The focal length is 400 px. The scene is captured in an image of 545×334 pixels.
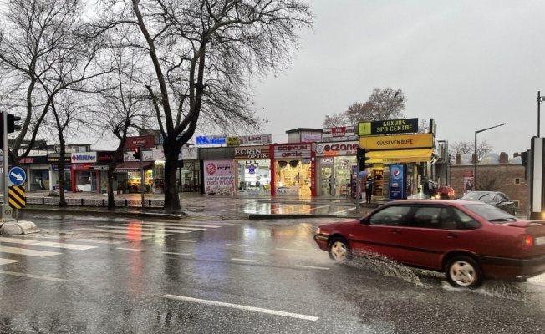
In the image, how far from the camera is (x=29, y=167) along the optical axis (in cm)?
4803

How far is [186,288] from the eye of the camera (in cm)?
645

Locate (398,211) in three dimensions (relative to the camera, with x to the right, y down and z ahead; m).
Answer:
(2.37, 0.84, 7.56)

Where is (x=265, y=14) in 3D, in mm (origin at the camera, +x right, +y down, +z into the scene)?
(-320, -6866, 18047)

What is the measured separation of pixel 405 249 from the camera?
7195 mm

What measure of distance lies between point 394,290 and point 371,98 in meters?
53.7

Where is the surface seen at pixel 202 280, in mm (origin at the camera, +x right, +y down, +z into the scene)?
(-1213, 1969, 6969)

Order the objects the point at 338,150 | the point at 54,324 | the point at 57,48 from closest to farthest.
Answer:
the point at 54,324 → the point at 57,48 → the point at 338,150

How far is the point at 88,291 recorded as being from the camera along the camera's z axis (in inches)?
249

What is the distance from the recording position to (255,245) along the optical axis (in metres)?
10.9

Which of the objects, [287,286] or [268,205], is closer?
[287,286]

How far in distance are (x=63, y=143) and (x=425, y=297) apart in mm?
24390

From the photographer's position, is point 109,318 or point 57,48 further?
point 57,48

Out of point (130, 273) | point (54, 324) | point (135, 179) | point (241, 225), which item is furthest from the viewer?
point (135, 179)

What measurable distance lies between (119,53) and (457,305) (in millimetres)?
19189

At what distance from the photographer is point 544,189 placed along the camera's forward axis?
40.6 feet

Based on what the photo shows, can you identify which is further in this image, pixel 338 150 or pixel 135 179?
pixel 135 179

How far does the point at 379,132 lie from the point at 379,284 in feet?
76.7

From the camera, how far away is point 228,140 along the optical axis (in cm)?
3462

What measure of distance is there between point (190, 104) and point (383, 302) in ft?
51.5

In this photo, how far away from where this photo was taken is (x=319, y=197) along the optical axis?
29.3m

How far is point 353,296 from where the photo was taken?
596 cm

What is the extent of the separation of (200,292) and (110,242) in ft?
20.7
